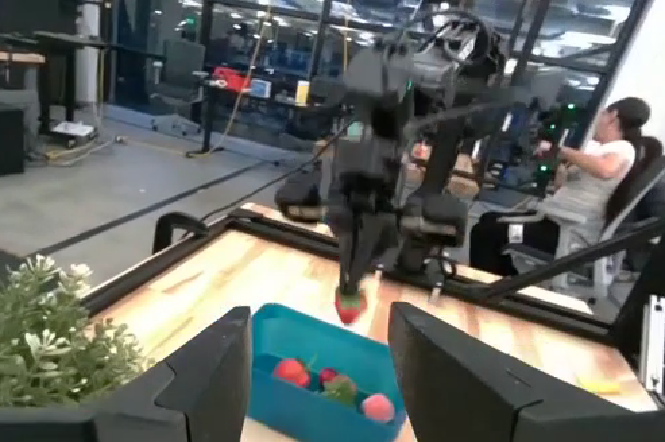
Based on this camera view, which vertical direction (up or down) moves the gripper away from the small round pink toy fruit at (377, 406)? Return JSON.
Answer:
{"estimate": "up"}
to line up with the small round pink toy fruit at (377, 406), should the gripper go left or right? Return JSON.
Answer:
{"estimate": "right"}
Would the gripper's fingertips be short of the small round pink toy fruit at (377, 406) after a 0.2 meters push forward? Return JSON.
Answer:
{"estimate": true}
